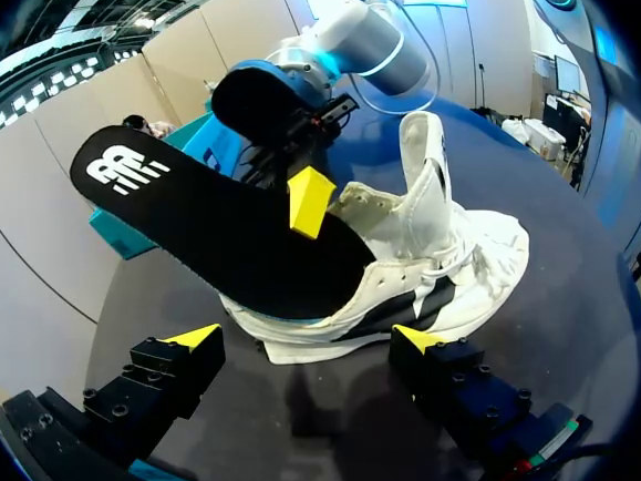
Prompt: quick q: the spot at (448, 166) under 200 mm from the cam? (yes/no)
Response: No

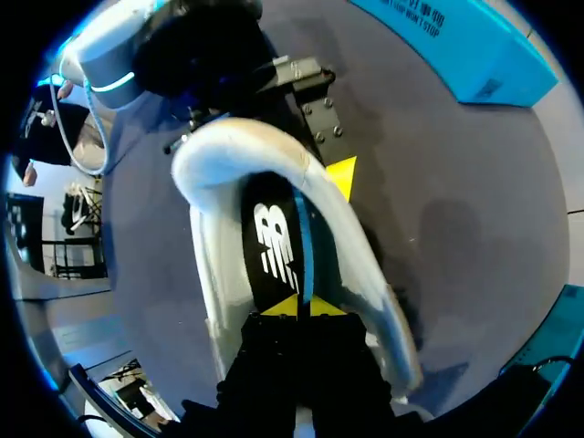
Prompt: quick q: the insole at (269, 237) under 60 mm from the cam? (yes/no)
Response: No

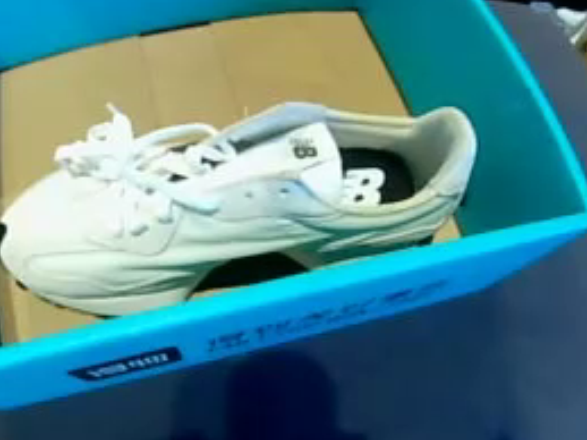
Prompt: quick q: the white sneaker at (216, 193) under 520 mm from the cam? (yes/no)
Response: Yes

